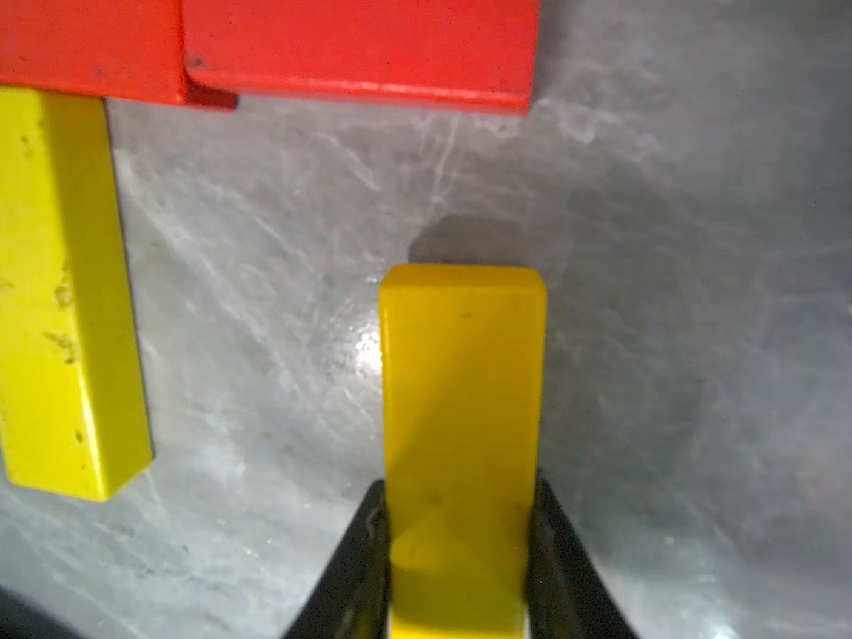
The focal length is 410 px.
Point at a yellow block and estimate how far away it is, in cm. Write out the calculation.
Position in the image: (18, 143)
Opposite edges: (9, 88), (73, 495)
Size in the image = sqrt((73 - 9)**2 + (495 - 88)**2) = 412 px
Real size ~ 8.8 cm
Depth = focal length * real size / size in the image = 410 * 8.8 / 412 = 8.8 cm
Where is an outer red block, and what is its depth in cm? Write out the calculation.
Position in the image: (358, 6)
Opposite edges: (184, 13), (538, 13)
Size in the image = 538 - 184 = 354 px
Real size ~ 5.9 cm
Depth = focal length * real size / size in the image = 410 * 5.9 / 354 = 6.8 cm
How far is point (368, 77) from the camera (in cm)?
6.7
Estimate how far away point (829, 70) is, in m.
0.069
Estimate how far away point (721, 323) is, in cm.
8.1
